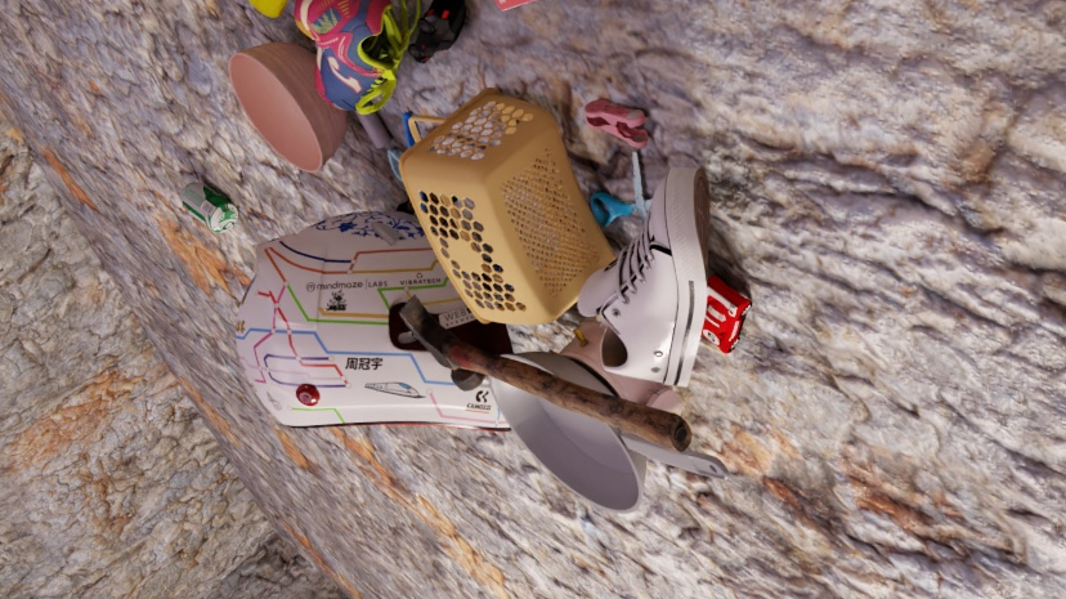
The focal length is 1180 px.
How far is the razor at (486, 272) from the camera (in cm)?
119.3
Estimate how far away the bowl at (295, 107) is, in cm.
128.1
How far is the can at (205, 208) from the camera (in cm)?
186.2
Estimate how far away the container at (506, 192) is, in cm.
104.2
